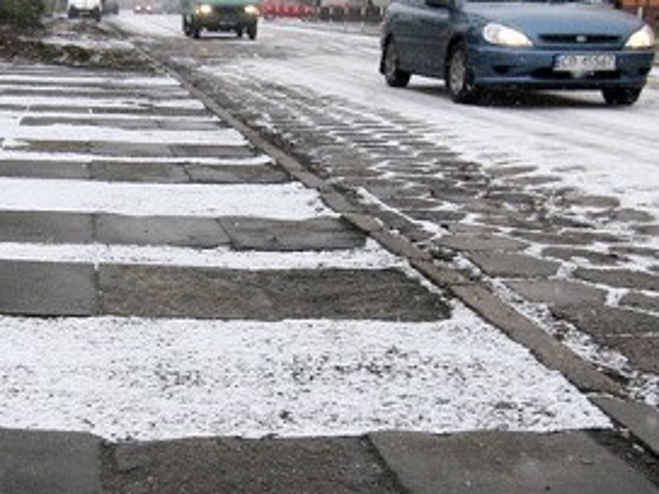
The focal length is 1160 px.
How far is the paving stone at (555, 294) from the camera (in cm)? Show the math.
Edges: (510, 290), (606, 293)
Physical size ≈ 36.0 cm
Apparent size = √((606 - 510)² + (293 - 290)²) = 96 px
Distance = focal length × physical size / apparent size = 1160 × 36.0 / 96 = 435.0 cm
